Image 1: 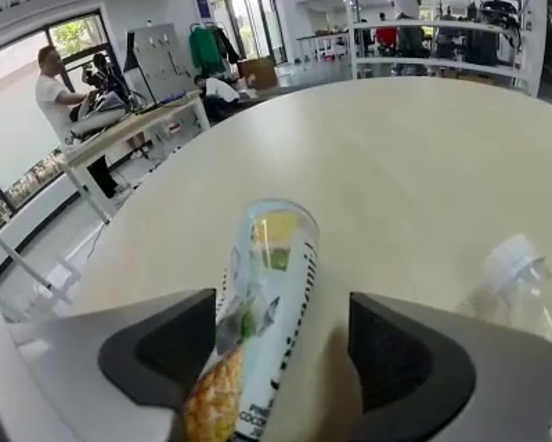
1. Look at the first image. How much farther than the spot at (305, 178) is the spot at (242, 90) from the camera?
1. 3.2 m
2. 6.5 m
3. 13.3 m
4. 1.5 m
1.
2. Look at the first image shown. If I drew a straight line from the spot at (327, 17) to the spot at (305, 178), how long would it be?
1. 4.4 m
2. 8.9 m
2.
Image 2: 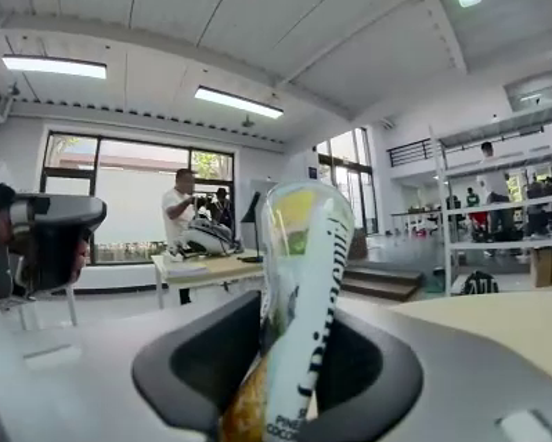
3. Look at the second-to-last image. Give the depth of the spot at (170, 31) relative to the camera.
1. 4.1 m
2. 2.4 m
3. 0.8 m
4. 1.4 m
2.
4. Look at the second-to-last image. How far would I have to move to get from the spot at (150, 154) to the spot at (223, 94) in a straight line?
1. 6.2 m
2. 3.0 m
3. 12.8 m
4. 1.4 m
4.
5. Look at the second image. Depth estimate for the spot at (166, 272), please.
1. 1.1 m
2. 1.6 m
1.
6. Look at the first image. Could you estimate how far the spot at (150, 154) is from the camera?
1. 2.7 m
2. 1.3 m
1.
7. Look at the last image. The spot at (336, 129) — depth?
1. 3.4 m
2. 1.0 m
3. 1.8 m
1.
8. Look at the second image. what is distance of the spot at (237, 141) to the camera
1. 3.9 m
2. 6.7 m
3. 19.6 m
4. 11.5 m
1.
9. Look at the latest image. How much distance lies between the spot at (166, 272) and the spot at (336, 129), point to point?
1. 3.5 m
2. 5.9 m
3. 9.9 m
1.
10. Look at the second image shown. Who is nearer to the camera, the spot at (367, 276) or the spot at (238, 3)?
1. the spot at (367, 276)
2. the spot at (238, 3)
2.
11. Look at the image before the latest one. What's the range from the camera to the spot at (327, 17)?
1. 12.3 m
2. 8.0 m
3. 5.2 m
3.
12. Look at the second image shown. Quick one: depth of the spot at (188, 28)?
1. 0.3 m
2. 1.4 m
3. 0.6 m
2.
